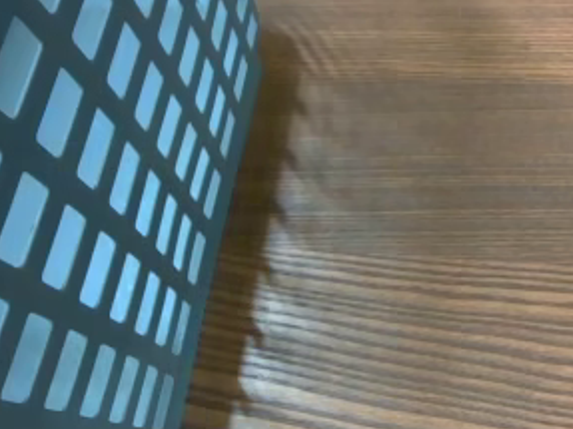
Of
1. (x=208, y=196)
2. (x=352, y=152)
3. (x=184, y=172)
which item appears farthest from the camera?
(x=352, y=152)

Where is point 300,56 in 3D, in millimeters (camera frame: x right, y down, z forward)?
(11, -106, 446)

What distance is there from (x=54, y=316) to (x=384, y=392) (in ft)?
0.592

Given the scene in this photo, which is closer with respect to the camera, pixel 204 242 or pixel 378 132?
pixel 204 242

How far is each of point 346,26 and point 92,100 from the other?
0.251 meters

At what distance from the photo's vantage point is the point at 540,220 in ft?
1.146

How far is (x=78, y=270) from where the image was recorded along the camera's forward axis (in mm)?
237

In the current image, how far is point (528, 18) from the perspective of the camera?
15.98 inches

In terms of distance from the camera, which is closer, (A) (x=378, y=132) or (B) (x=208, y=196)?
(B) (x=208, y=196)

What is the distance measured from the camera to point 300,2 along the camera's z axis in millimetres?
466

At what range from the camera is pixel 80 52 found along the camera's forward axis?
0.743 ft

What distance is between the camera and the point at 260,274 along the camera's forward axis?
38.9 cm

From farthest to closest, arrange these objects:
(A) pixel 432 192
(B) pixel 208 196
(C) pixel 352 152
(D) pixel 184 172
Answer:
1. (C) pixel 352 152
2. (A) pixel 432 192
3. (B) pixel 208 196
4. (D) pixel 184 172

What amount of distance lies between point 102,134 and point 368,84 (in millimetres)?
220

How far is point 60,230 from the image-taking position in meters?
0.225

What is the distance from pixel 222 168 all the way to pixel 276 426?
14.3 centimetres

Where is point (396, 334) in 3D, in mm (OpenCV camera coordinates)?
(61, 66, 349)

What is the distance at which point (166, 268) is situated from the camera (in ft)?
1.005

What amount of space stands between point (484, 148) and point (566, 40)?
9.2cm

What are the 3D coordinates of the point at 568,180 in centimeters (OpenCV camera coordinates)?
(16.2, -2.0, 35.3)

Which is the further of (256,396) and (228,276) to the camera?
(228,276)

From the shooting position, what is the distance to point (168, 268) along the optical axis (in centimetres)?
30.9

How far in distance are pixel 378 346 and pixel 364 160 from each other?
0.381 ft
